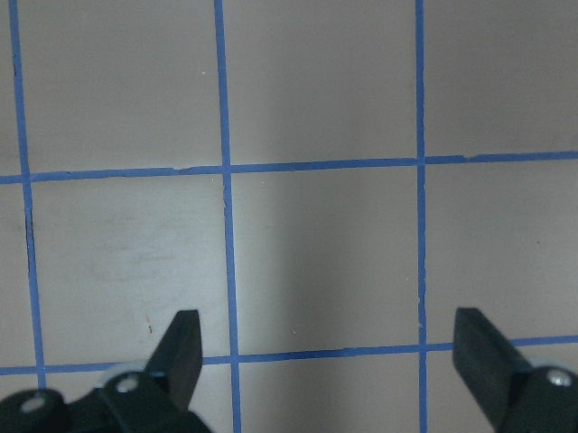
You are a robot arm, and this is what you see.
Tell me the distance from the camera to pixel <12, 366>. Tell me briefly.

Looks like 52 cm.

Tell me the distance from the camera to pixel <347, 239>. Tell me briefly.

Looks like 52 cm.

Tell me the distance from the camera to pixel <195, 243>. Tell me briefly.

Looks like 52 cm.

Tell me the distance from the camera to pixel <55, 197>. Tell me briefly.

Looks like 51 cm.

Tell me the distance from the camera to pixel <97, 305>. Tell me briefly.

Looks like 52 cm.

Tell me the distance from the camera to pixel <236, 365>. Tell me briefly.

Looks like 53 cm.

